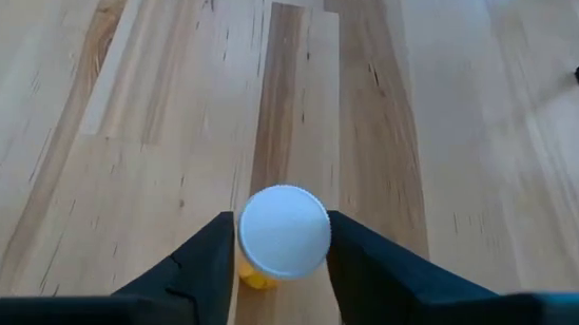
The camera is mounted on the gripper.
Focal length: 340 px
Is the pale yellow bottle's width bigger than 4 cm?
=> no
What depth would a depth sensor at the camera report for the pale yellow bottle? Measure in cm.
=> 9.4
